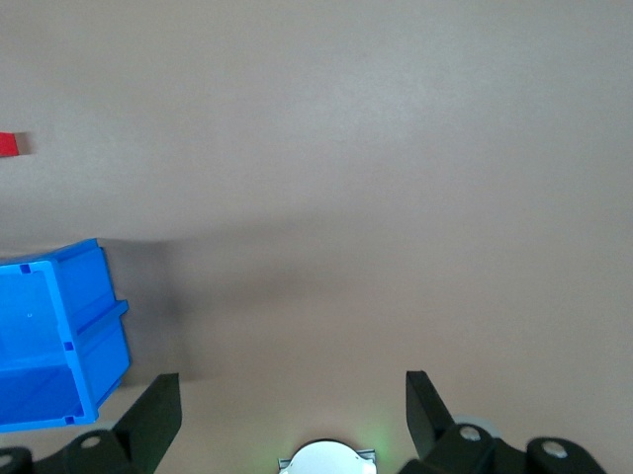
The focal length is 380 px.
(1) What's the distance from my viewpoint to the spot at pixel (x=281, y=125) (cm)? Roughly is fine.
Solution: 60 centimeters
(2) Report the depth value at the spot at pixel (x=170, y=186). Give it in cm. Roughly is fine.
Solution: 62 centimeters
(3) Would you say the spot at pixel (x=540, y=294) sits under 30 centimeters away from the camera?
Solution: No
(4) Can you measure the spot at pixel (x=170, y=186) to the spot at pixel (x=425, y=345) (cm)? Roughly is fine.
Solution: 51 centimeters
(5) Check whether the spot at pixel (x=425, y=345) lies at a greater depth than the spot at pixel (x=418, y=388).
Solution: Yes
